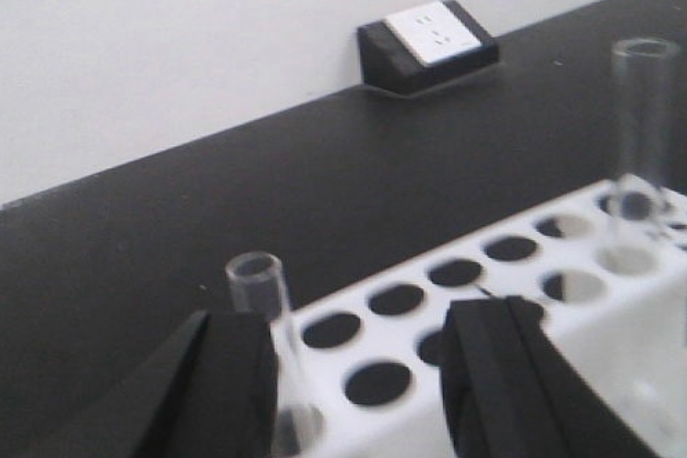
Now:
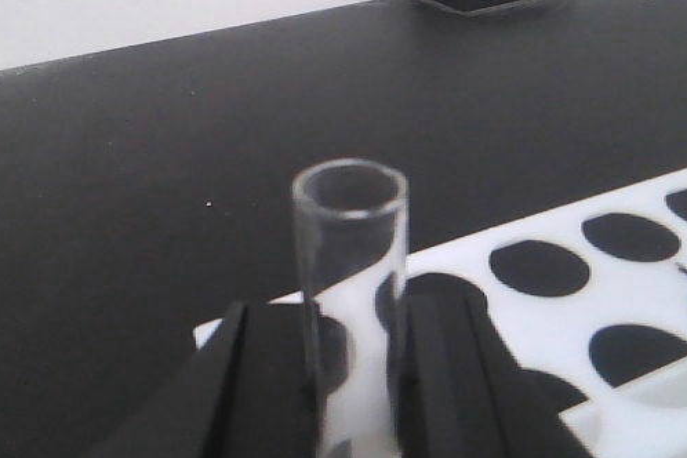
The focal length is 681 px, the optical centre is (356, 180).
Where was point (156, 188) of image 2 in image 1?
[160, 279]
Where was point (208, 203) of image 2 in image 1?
[203, 287]
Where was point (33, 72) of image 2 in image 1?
[50, 196]
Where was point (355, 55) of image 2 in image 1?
[315, 147]
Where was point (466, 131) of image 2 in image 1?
[404, 201]
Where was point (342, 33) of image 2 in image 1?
[304, 128]
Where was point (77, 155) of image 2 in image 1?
[95, 261]
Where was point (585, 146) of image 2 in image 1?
[497, 202]
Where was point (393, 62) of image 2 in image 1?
[347, 149]
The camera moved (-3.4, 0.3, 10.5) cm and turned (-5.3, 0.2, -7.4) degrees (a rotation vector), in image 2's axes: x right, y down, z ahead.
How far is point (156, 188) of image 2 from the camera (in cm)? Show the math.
In image 1: (160, 279)
Lens distortion: small
Without the rotation = (160, 279) rotated by (5.3, -0.2, 7.4) degrees = (152, 190)
Shift in x = 152 − 156 = -4 px, too small to triangulate
Estimated depth ≈ 38.5 cm
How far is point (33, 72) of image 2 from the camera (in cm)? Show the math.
In image 1: (50, 196)
Lens distortion: small
Without the rotation = (50, 196) rotated by (5.3, -0.2, 7.4) degrees = (50, 93)
Shift in y = 93 − 72 = 21 px
Pixels from centre = 93 − 180 = -87 px
Depth = (focal length × move down − pixels from centre × move ahead) / shift = (681 × 0.3 − (-87) × 10.5) / 21 = (204.3 − (-913.5)) / 21 = 1117.8 / 21 = 53.2 cm
